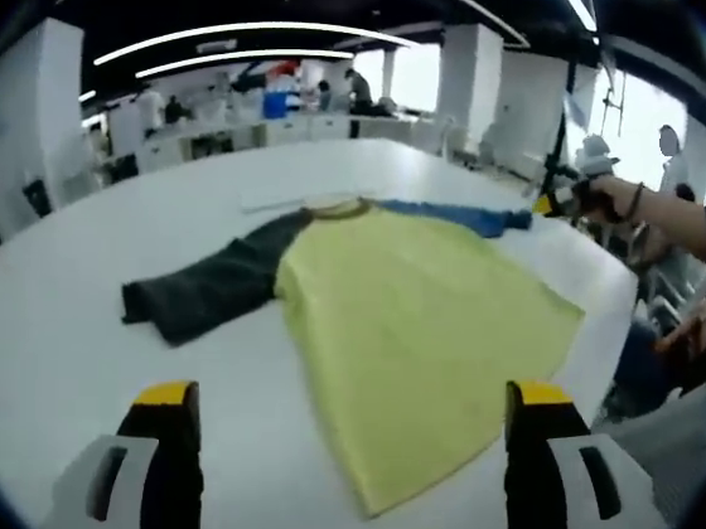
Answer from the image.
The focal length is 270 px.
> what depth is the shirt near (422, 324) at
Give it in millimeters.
The camera is 259 millimeters from the shirt near (422, 324).
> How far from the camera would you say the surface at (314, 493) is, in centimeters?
Approximately 12.9 centimeters.
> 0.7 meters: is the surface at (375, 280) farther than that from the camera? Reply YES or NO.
NO.
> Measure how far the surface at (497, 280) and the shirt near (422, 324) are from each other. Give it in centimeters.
Just about 14.7 centimeters.
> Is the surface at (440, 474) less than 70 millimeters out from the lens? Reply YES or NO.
NO.
